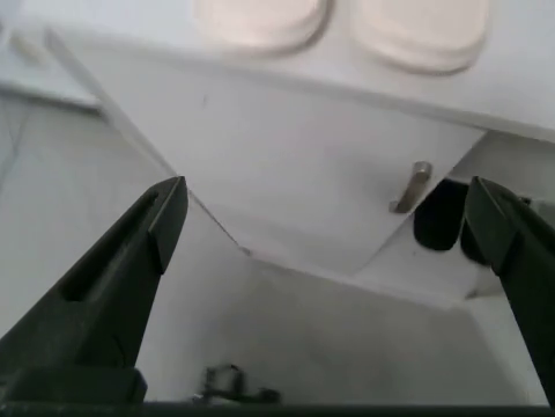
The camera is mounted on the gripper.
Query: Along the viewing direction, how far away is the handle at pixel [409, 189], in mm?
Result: 290 millimetres
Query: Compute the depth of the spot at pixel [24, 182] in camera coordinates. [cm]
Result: 114.3 centimetres
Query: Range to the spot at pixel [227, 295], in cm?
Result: 102.1 centimetres
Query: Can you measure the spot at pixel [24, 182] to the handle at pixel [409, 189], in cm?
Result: 119.6 centimetres
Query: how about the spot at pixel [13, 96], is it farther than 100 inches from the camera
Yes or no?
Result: no
